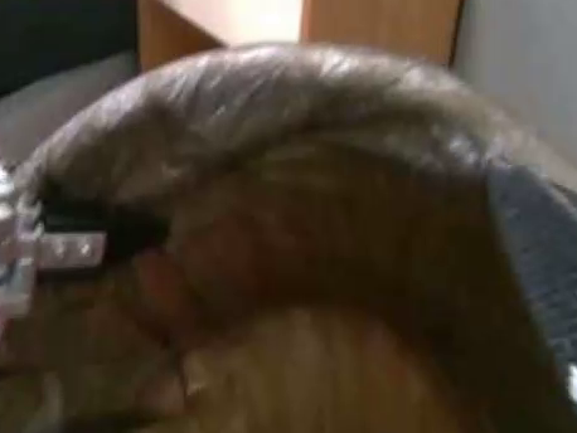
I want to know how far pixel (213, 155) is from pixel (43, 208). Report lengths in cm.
Somewhere around 6.7 cm.
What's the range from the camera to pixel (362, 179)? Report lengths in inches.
Estimated at 8.5 in.
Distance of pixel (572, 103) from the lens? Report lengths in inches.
Approximately 36.3 in.
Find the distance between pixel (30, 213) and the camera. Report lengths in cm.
Roughly 21.8 cm.
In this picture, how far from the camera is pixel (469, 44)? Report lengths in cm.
Roughly 101.2 cm.
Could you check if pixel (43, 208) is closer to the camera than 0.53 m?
yes
